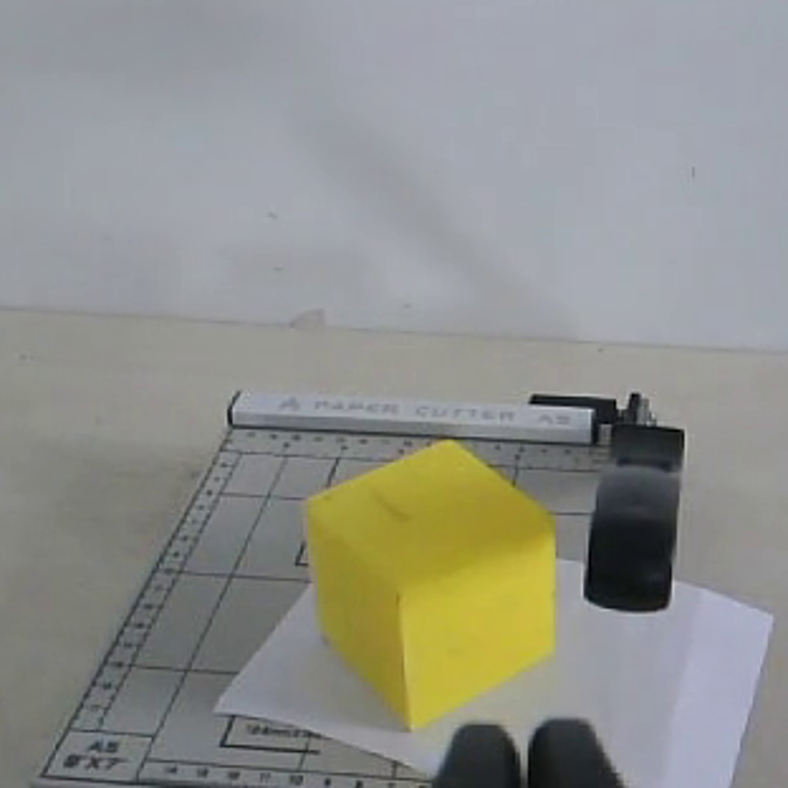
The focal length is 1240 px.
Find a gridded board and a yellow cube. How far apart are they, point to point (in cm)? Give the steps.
Gridded board: at (150, 771), depth ≈ 40.4 cm
Yellow cube: at (430, 554), depth ≈ 39.9 cm
Difference across the image ≈ 11.5 cm
Depth difference = 40.4 - 39.9 = 0.5 cm
Total distance = sqrt(difference across the image^2 + depth difference^2) = sqrt(11.5^2 + 0.5^2) = 11.5 cm
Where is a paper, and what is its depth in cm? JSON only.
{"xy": [668, 680], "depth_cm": 43.4}
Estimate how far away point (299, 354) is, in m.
0.694
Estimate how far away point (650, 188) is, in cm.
64.3
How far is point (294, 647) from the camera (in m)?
0.449
